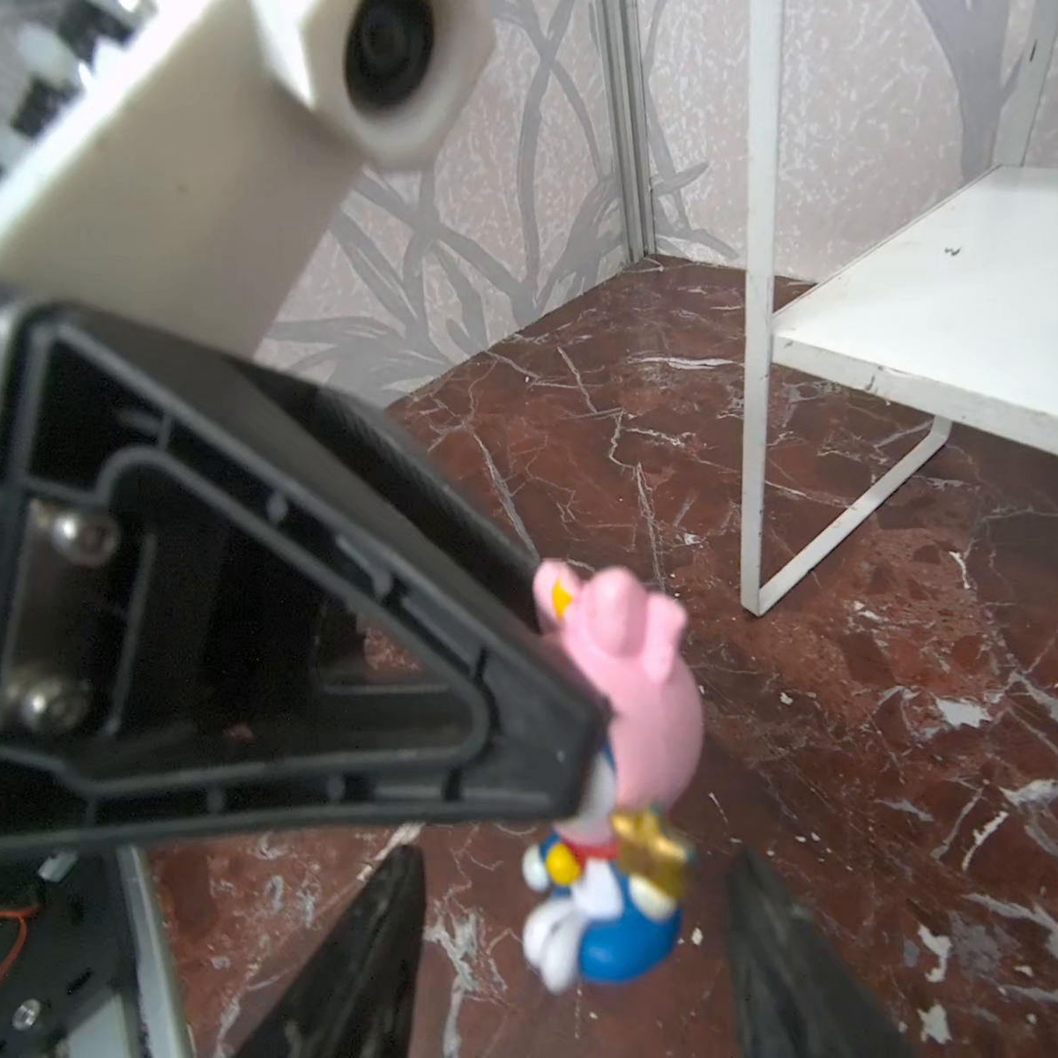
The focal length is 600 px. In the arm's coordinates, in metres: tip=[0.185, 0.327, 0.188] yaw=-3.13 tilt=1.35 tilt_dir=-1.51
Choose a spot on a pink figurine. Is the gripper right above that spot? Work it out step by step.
Pink figurine: at (602, 931)
Going straight down, the gripper lands at: (559, 873)
Gap right in the image ≈ 0.009 m
Gap up in the image ≈ -0.011 m
Image right, in the arm's axes = (cos(yaw), sin(yaw)) = (cos(-3.13), sin(-3.13)) = (-1.000, -0.012)
Image up, in the arm's axes = (-sin(yaw), cos(yaw)) = (0.012, -1.000)
Move = gap right × image right + gap up × image up = 0.009 × (-1.000, -0.012) + (-0.011) × (0.012, -1.000) = (-0.009, 0.011) m
Goal = tip + move = (0.185, 0.327) + (-0.009, 0.011) = (0.176, 0.338) m
Distance to move = √((-0.009)² + 0.011²) = 0.014 m
Lined up (within 0.02 m)? 0.014 < 0.02, so yes
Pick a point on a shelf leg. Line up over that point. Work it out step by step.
Shelf leg: at (761, 597)
Going straight down, the gripper lands at: (559, 873)
Gap right in the image ≈ 0.083 m
Gap up in the image ≈ 0.204 m
Image right, in the arm's axes = (cos(yaw), sin(yaw)) = (cos(-3.13), sin(-3.13)) = (-1.000, -0.012)
Image up, in the arm's axes = (-sin(yaw), cos(yaw)) = (0.012, -1.000)
Move = gap right × image right + gap up × image up = 0.083 × (-1.000, -0.012) + 0.204 × (0.012, -1.000) = (-0.081, -0.205) m
Goal = tip + move = (0.185, 0.327) + (-0.081, -0.205) = (0.104, 0.122) m
Distance to move = √((-0.081)² + (-0.205)²) = 0.220 m
Lined up already (within 0.02 m)? 0.220 ≥ 0.02, so no
